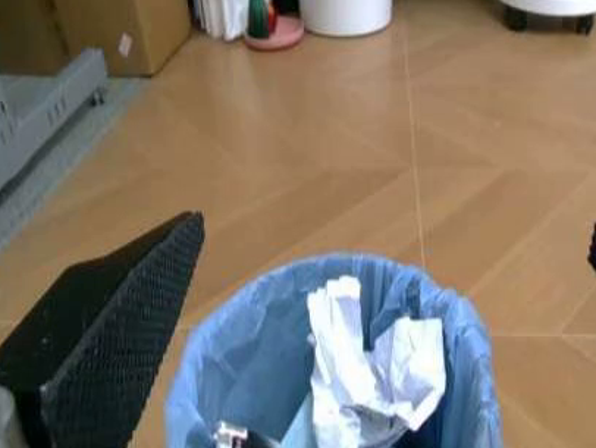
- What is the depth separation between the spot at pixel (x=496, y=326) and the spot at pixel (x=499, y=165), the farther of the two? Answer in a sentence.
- The depth of the spot at pixel (x=499, y=165) minus the depth of the spot at pixel (x=496, y=326) comes out to 313 mm.
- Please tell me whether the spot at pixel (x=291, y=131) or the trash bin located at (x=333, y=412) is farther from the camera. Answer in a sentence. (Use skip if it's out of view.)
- Of the spot at pixel (x=291, y=131) and the trash bin located at (x=333, y=412), the one sitting further away is the spot at pixel (x=291, y=131).
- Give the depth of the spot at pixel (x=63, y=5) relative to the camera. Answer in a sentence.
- The camera's distance to the spot at pixel (x=63, y=5) comes out to 1486 mm.
